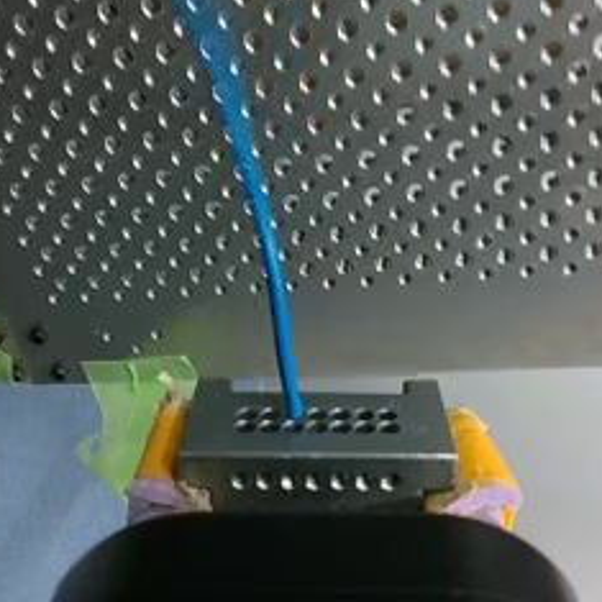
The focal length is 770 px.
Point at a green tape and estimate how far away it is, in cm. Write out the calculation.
Location: (134, 385)
Endpoints: (82, 463), (152, 359)
Apparent size = sqrt((152 - 82)^2 + (463 - 359)^2) = 125 px
True size: about 7.8 cm
Depth = focal length * true size / apparent size = 770 * 7.8 / 125 = 48.0 cm
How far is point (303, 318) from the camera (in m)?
0.423
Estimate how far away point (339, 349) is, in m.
0.435
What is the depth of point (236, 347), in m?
0.444
